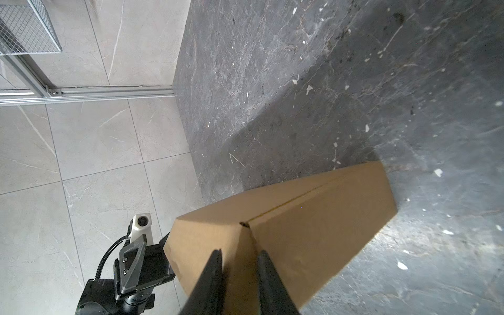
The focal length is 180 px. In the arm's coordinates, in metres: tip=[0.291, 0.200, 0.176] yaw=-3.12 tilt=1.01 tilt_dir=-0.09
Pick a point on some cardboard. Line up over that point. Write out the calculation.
Cardboard: at (312, 219)
Where the gripper would land: (248, 253)
Error right in the image ≈ 0.003 m
Error up in the image ≈ 0.001 m
Image right, in the arm's axes = (cos(yaw), sin(yaw)) = (cos(-3.12), sin(-3.12)) = (-1.000, -0.022)
Image up, in the arm's axes = (-sin(yaw), cos(yaw)) = (0.022, -1.000)
Move = error right * image right + error up * image up = 0.003 * (-1.000, -0.022) + 0.001 * (0.022, -1.000) = (-0.003, -0.001) m
Target = tip + move = (0.291, 0.200) + (-0.003, -0.001) = (0.288, 0.199) m
Distance to move = sqrt((-0.003)^2 + (-0.001)^2) = 0.003 m
Lined up already (within 0.02 m)? 0.003 < 0.02, so yes
